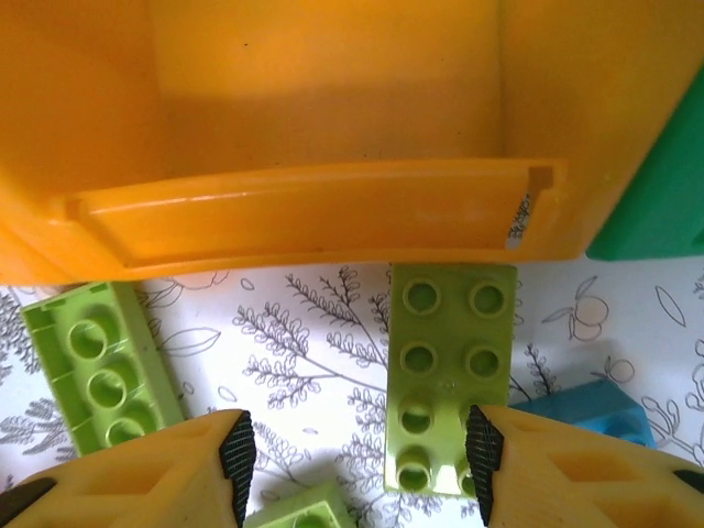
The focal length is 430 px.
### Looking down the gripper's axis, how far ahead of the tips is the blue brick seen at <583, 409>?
20 mm

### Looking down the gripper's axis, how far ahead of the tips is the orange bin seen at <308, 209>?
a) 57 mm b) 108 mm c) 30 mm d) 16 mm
d

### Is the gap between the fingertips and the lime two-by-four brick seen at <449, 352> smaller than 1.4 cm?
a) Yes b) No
b

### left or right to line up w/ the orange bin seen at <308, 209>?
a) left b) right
a

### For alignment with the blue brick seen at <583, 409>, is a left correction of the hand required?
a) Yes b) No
b

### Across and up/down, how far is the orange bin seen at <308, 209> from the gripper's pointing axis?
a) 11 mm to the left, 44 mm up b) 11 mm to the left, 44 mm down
a

